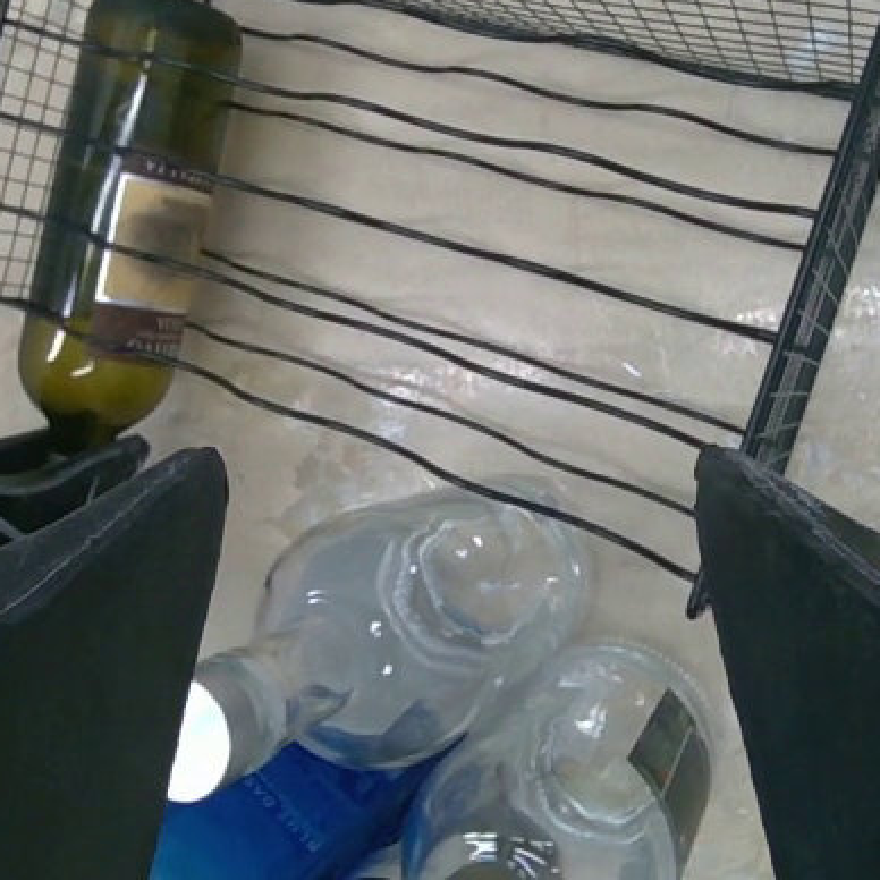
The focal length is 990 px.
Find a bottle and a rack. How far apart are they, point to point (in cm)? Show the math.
Bottle: pixel (146, 110), depth ~ 45.2 cm
Rack: pixel (554, 91), depth ~ 46.9 cm
Offset across the image ~ 19.0 cm
Depth offset = 46.9 - 45.2 = 1.7 cm
Total distance = sqrt(offset across the image**2 + depth offset**2) = sqrt(19.0**2 + 1.7**2) = 19.1 cm
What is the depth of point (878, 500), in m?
0.41
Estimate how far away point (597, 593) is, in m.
0.46
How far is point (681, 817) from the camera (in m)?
0.35
